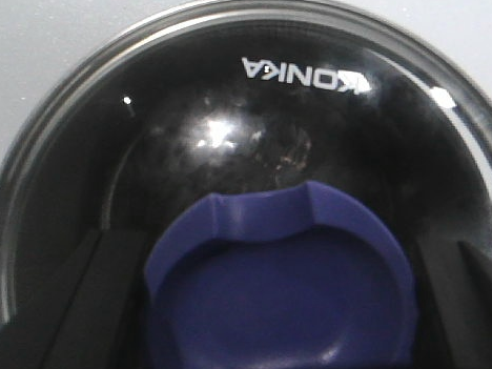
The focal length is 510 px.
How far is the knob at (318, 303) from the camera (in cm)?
9.4
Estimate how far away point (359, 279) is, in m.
0.096
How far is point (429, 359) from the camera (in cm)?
8.8
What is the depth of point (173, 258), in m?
0.095
